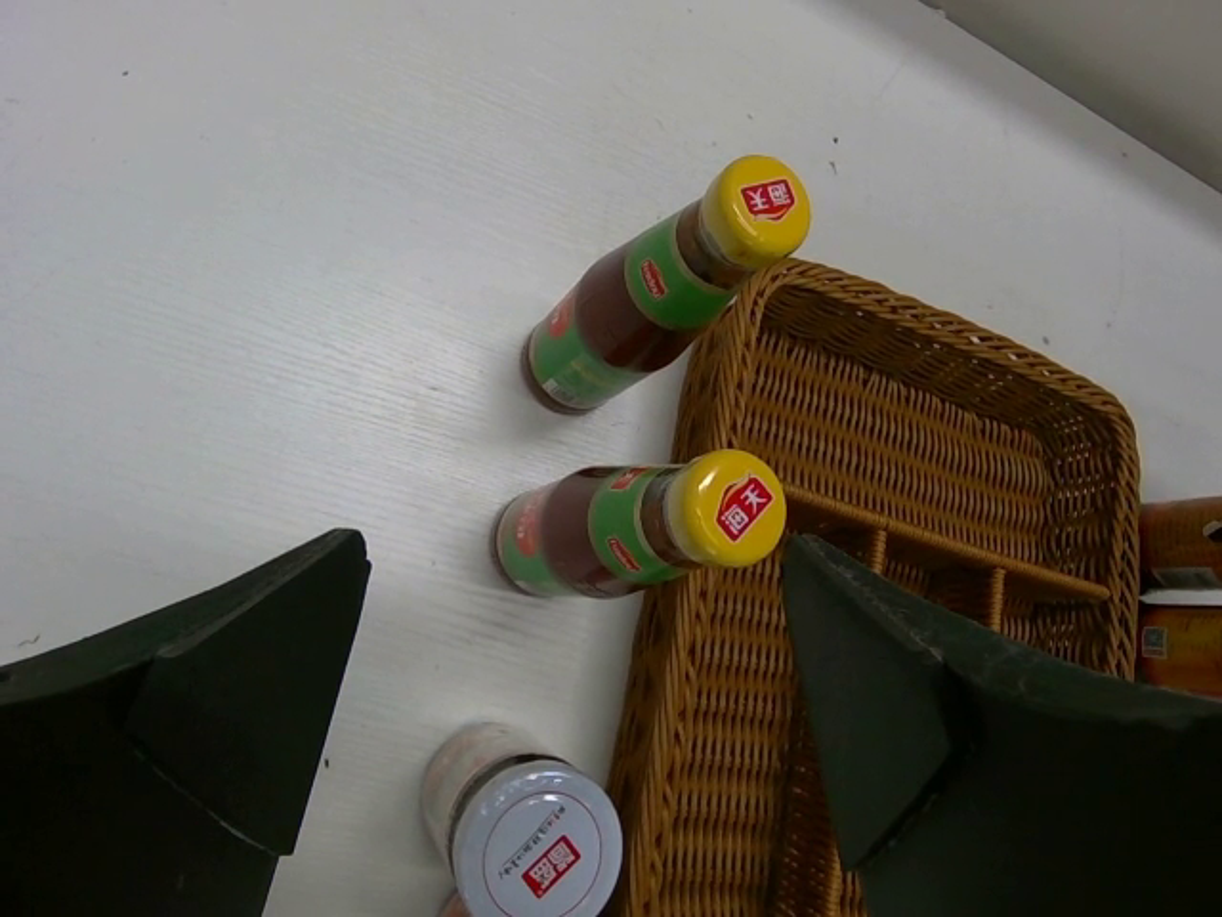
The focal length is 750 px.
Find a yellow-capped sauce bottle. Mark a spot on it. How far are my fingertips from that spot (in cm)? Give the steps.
Where the fingertips would meet: pixel (569, 550), depth: about 14.9 cm
Yellow-capped sauce bottle: pixel (652, 295), depth: about 26.9 cm
Forward = object depth - fingertip depth = 26.9 - 14.9 = 12.0 cm
Right of the fingertips: about 2.5 cm
Down from the fingertips: about -7.8 cm
Distance = sqrt(forward^2 + right^2 + down^2) = sqrt(12.0^2 + 2.5^2 + (-7.8)^2) = 14.5 cm
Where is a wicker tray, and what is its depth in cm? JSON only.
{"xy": [969, 467], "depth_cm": 48.2}
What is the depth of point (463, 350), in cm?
38.2
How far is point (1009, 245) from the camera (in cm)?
53.9
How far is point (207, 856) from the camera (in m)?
0.093
